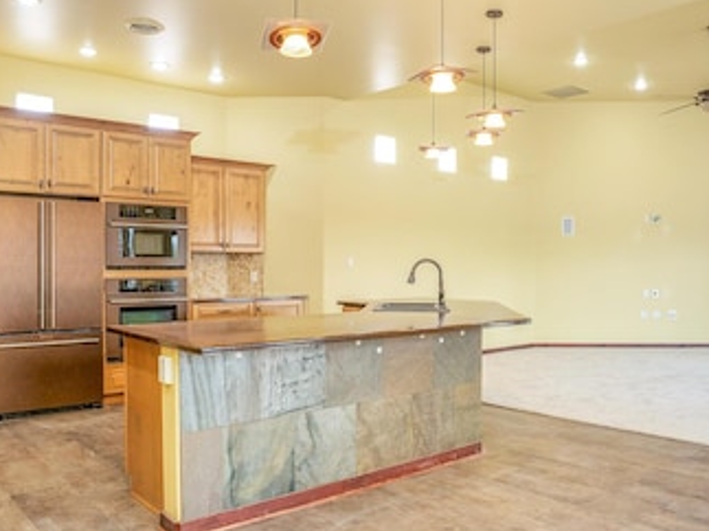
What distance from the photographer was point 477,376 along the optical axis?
4.37 metres

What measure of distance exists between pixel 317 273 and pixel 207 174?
170 cm

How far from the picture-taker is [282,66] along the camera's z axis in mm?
6447

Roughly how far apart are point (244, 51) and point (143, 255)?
211 cm

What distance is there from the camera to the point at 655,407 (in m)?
5.56

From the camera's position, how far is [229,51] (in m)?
6.01

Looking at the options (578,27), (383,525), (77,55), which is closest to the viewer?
(383,525)

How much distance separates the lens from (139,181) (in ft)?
20.4

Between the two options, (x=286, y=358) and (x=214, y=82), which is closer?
(x=286, y=358)

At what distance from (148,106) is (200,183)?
105cm

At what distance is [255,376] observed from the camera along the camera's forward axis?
10.9ft

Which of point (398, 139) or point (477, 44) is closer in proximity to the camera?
point (477, 44)

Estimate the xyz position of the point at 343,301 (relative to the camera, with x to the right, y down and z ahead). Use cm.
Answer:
(-10, 41, 715)

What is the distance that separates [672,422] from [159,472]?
156 inches

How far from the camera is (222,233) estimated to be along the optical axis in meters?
7.08

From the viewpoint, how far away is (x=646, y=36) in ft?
21.1

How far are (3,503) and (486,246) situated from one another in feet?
22.3

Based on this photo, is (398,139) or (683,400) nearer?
(683,400)

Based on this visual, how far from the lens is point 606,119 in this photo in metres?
9.45

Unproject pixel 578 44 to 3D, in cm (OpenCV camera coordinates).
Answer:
(234, -229, 665)

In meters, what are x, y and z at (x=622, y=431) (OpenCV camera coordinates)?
(2.07, 1.28, 4.81)

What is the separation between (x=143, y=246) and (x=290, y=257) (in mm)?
1947

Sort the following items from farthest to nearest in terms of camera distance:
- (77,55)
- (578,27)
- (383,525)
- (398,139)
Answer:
1. (398,139)
2. (77,55)
3. (578,27)
4. (383,525)
